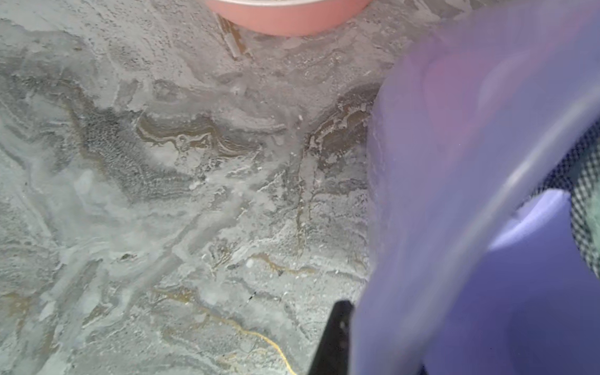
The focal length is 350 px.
camera depth of point column 18, row 21 = 272 mm
point column 3, row 84 distance from viewpoint = 274 mm
point column 194, row 83 depth value = 264 mm
spatial distance point column 162, row 194 to point column 3, row 84 = 127 mm
point column 2, row 310 z-depth = 274 mm
range point column 194, row 83 to point column 265, row 181 = 83 mm
point column 27, row 314 → point column 18, row 21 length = 181 mm
lens-to-point column 162, row 194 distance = 264 mm
